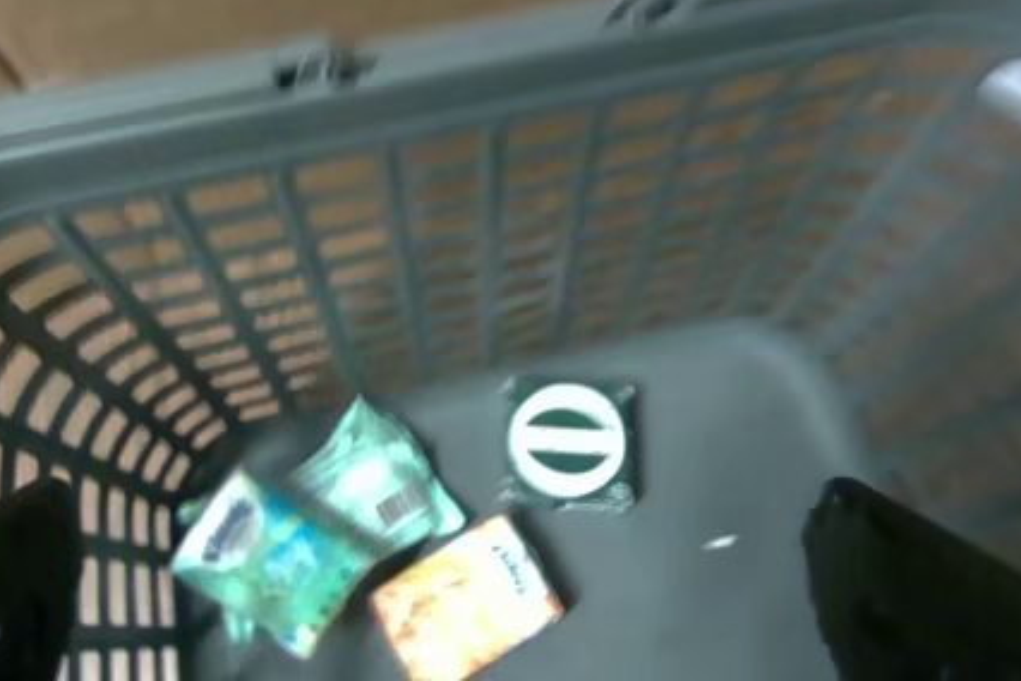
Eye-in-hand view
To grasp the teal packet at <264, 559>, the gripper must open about 2.9 inches.
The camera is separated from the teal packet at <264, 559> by 13.5 inches.
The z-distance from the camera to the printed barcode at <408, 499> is 15.2 inches.
